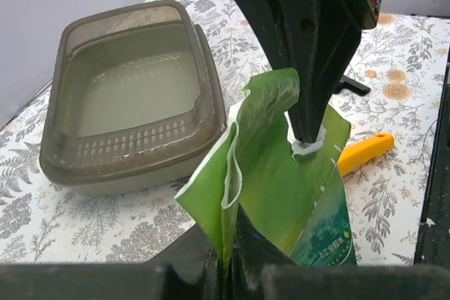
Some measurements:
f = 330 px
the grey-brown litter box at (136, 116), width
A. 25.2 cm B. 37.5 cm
A
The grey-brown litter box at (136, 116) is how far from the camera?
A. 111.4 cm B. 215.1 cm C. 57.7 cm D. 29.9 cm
C
